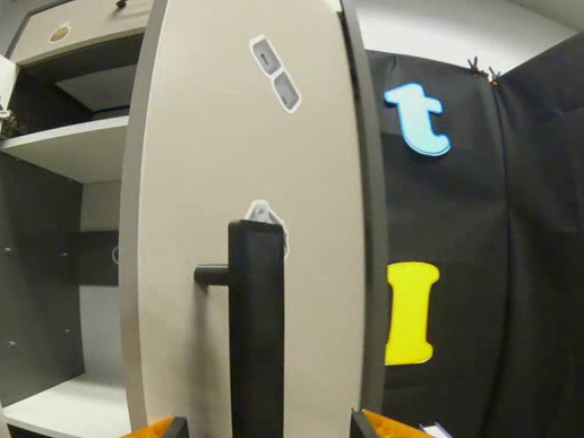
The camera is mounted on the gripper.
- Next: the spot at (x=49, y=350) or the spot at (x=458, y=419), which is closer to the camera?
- The spot at (x=49, y=350).
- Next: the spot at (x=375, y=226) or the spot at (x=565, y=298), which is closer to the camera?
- The spot at (x=375, y=226).
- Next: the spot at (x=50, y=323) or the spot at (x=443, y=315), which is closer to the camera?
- The spot at (x=50, y=323).
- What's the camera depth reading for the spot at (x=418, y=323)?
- Approximately 37.9 inches.
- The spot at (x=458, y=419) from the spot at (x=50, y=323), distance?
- Approximately 46.5 inches.
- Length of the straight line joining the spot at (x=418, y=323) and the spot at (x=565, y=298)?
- Approximately 17.9 inches.
